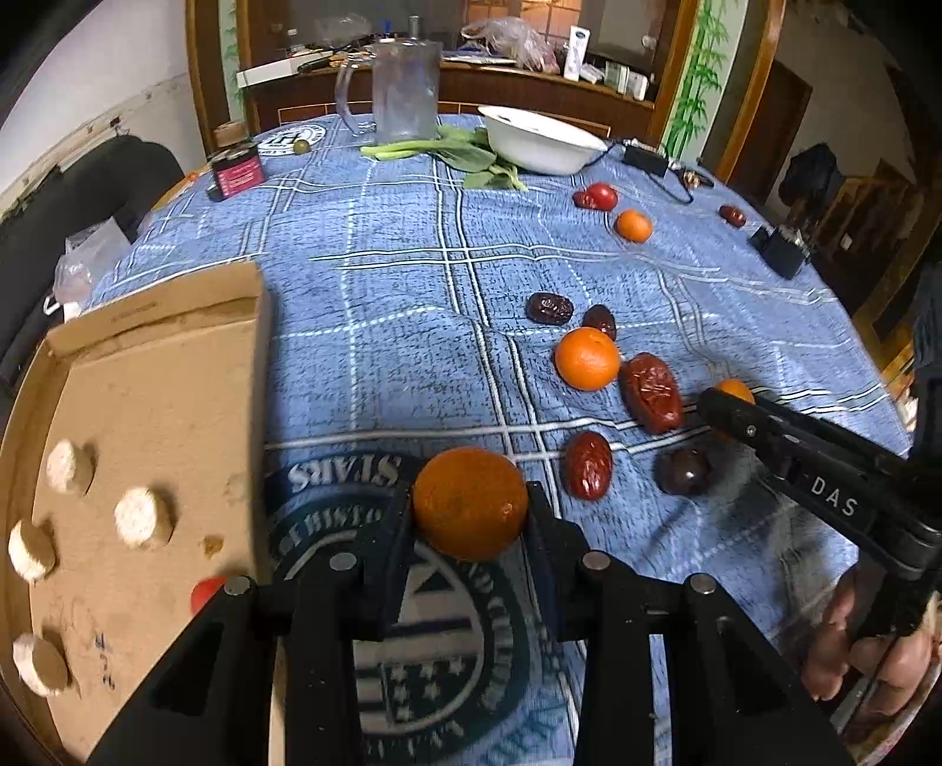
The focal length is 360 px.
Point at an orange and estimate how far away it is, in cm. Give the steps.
Location: (470, 502)
Opposite edges: (452, 556), (485, 449)
Size in pixels = √((485 − 452)² + (556 − 449)²) = 112 px
True size ≈ 3.4 cm
Distance from the camera = focal length × true size ÷ size in pixels = 360 × 3.4 ÷ 112 = 10.9 cm
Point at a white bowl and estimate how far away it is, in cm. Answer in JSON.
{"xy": [539, 140], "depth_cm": 29.4}
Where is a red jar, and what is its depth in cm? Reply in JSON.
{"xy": [237, 172], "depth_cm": 26.4}
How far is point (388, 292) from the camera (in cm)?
20.4
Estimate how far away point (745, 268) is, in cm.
30.4
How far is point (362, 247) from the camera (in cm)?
23.5
